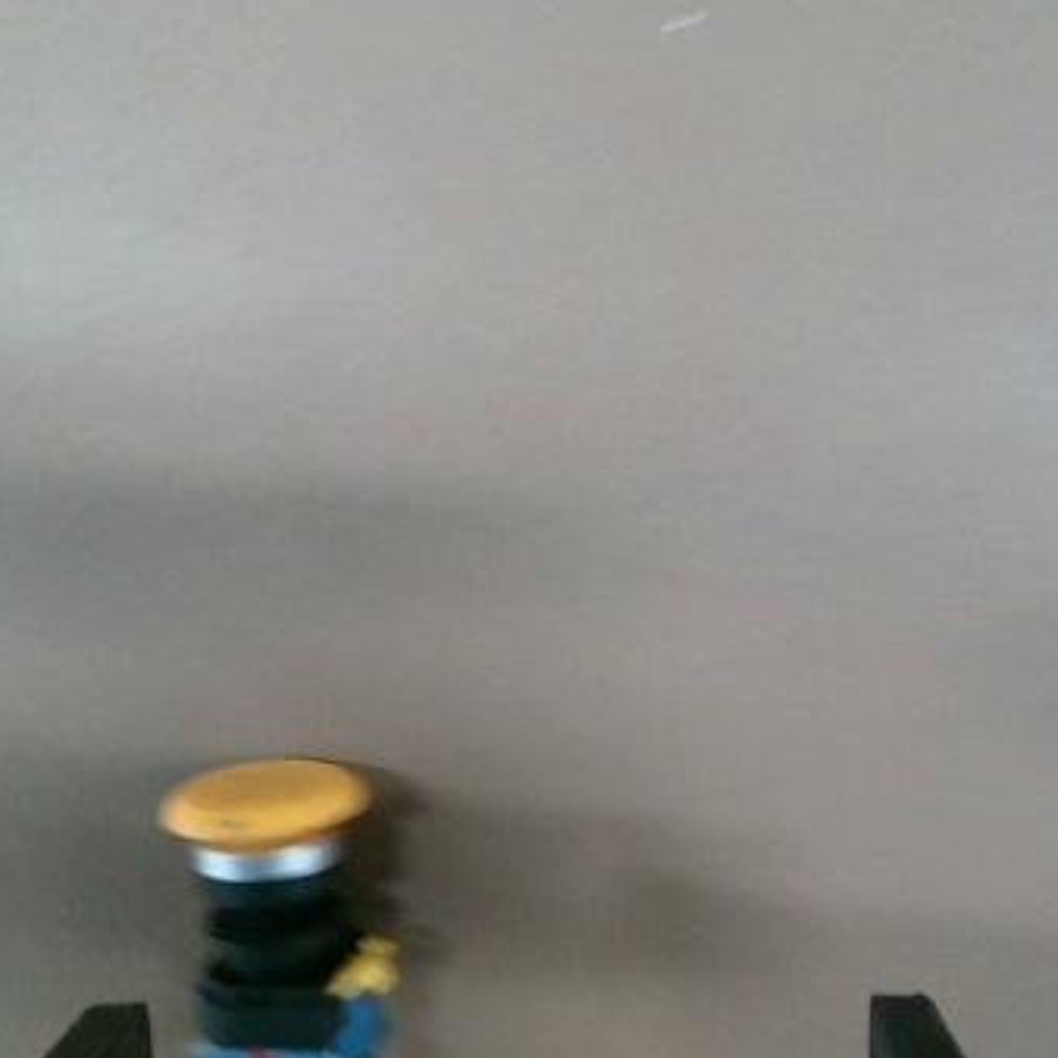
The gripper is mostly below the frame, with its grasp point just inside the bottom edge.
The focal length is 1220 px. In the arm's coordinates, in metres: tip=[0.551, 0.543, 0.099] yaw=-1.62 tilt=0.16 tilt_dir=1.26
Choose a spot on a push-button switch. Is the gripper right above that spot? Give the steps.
Push-button switch: at (273, 953)
Where the gripper would land: (607, 821)
Offset right in the image ~ -0.061 m
Offset up in the image ~ -0.019 m
Image right, in the arm's axes = (cos(yaw), sin(yaw)) = (cos(-1.62), sin(-1.62)) = (-0.049, -0.999)
Image up, in the arm's axes = (-sin(yaw), cos(yaw)) = (0.999, -0.049)
Move = offset right * image right + offset up * image up = -0.061 * (-0.049, -0.999) + (-0.019) * (0.999, -0.049) = (-0.016, 0.062) m
Goal = tip + move = (0.551, 0.543) + (-0.016, 0.062) = (0.535, 0.605) m
Distance to move = sqrt((-0.016)**2 + 0.062**2) = 0.064 m
Lined up (within 0.02 m)? 0.064 >= 0.02, so no
